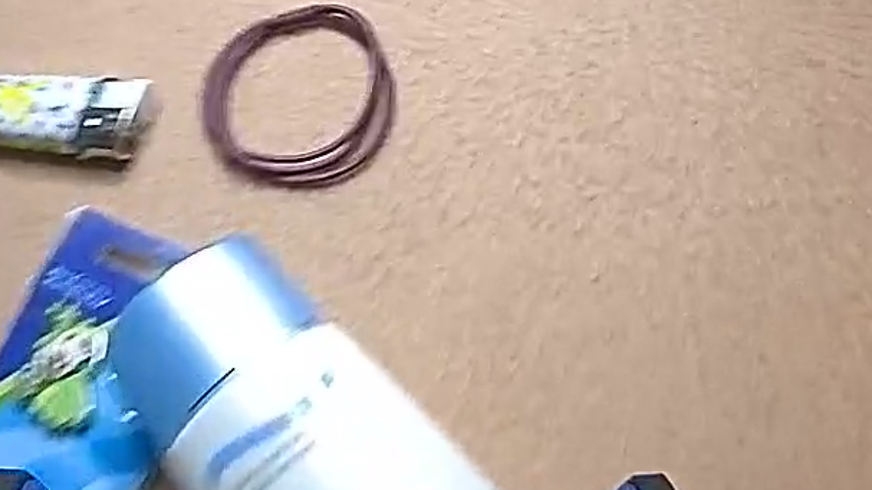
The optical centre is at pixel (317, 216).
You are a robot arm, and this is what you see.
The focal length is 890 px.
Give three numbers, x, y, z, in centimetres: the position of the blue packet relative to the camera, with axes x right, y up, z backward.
-6.8, -3.8, -20.6

